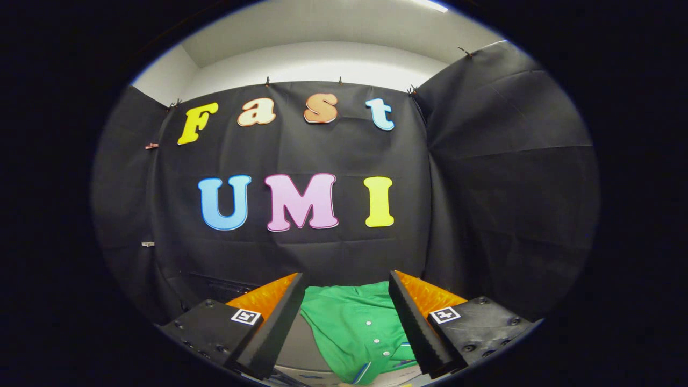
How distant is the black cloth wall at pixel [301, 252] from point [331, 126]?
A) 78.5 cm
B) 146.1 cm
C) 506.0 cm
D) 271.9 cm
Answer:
A)
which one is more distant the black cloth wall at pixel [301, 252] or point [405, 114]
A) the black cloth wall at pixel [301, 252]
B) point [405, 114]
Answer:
B)
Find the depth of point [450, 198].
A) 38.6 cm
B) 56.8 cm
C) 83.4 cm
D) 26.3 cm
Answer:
C)
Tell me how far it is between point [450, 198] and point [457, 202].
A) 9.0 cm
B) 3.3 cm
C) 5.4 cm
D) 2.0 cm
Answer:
C)
